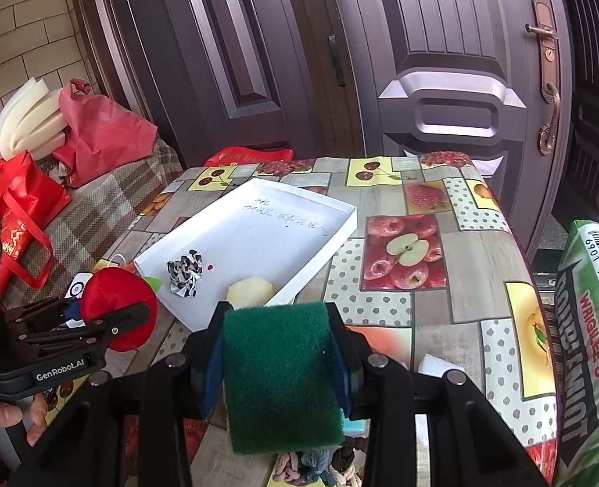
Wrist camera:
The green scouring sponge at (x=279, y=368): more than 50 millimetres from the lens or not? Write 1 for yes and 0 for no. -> 1
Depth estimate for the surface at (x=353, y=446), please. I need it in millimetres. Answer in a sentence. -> That's 175 millimetres.
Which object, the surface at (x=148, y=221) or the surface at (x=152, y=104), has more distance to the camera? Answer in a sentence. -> The surface at (x=152, y=104) is deeper.
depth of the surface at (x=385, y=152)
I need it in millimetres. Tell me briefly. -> About 831 millimetres from the camera.
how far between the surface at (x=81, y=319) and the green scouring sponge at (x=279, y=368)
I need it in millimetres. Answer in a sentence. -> It's about 194 millimetres.
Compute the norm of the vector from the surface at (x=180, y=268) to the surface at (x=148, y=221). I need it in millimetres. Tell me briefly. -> Best guess: 308 millimetres.
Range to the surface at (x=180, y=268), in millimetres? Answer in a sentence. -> The depth is 369 millimetres.
